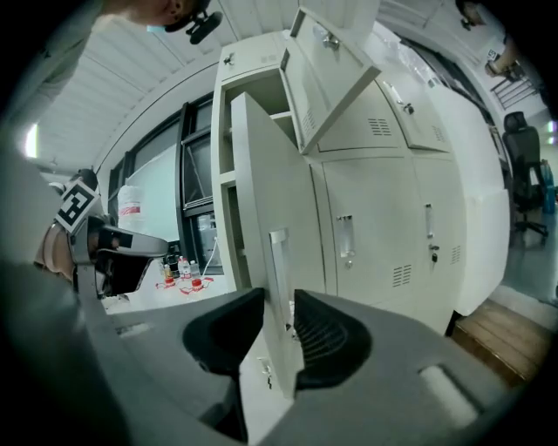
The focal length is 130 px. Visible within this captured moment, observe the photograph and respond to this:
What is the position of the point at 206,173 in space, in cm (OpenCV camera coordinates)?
(-82.5, -56.6, 133.7)

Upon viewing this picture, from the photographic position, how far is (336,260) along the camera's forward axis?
322mm

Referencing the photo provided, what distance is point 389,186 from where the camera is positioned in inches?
11.47

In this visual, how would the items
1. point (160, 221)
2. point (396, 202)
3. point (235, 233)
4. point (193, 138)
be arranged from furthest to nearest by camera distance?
point (160, 221)
point (193, 138)
point (235, 233)
point (396, 202)

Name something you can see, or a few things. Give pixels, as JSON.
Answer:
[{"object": "locker door", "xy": [261, 200]}]

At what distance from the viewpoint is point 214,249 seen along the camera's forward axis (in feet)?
4.700

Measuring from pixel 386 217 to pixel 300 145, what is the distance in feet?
0.994

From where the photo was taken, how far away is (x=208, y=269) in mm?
1314

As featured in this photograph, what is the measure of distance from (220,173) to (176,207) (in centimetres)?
126.7

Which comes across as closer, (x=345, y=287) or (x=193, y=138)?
(x=345, y=287)

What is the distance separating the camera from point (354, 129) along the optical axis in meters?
0.300

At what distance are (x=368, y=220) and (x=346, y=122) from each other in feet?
0.949

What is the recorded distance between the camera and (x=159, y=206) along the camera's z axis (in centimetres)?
138.0

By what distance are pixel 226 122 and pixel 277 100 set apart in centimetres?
32.6

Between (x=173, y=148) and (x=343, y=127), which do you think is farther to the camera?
(x=173, y=148)

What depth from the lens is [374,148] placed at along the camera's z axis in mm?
293

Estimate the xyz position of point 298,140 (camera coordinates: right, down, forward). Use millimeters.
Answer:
(55, -230, 328)

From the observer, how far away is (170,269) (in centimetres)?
111.0
